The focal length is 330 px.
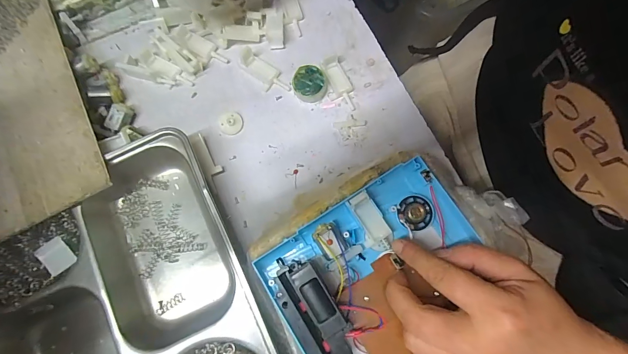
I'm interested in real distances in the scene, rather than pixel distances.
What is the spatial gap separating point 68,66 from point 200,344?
0.278 metres

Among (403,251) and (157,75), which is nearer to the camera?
(403,251)

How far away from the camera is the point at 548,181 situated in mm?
318

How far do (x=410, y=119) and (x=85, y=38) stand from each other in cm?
35.3

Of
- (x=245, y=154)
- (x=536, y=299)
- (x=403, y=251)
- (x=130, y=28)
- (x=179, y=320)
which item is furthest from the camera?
(x=130, y=28)

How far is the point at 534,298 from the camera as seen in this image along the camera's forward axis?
20.4cm

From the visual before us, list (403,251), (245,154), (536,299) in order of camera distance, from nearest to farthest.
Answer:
1. (536,299)
2. (403,251)
3. (245,154)

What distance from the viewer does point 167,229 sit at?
30.3 cm

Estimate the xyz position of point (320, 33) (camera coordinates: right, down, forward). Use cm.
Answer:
(0.7, -15.2, 34.7)

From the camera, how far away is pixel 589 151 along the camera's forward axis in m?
0.202

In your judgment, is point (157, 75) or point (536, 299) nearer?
point (536, 299)

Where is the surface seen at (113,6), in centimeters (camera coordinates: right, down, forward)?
(-22.3, -19.0, 36.5)

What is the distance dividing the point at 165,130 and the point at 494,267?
282 millimetres

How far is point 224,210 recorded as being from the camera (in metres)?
0.311

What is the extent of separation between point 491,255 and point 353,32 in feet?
0.823

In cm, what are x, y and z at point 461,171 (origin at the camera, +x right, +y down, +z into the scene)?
(17.3, -0.6, 38.3)

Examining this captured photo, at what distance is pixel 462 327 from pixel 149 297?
0.823 ft

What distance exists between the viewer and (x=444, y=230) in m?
0.270

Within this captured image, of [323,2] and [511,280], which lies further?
[323,2]

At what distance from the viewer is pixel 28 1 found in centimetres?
33.0

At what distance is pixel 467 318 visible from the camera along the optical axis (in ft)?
0.664

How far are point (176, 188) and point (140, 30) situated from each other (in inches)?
7.22

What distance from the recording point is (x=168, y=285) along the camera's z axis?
0.290 metres
